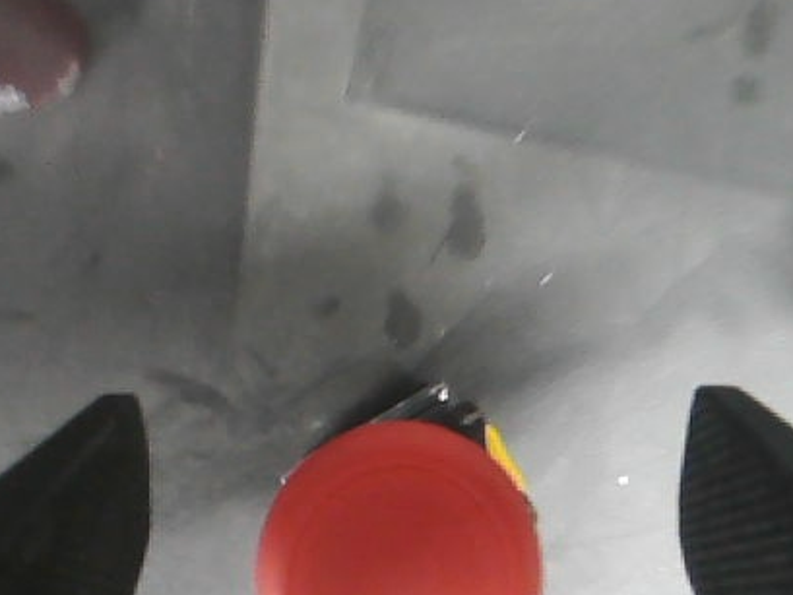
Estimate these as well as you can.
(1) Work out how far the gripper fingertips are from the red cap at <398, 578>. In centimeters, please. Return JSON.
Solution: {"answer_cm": 2.3}
